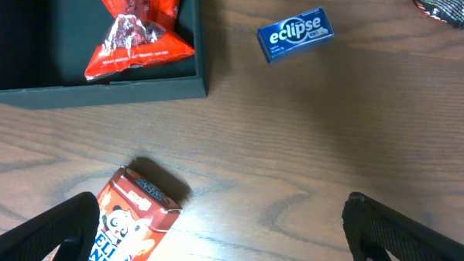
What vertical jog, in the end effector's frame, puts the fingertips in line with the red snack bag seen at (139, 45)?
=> 3.6 cm up.
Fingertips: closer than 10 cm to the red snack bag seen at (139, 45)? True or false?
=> False.
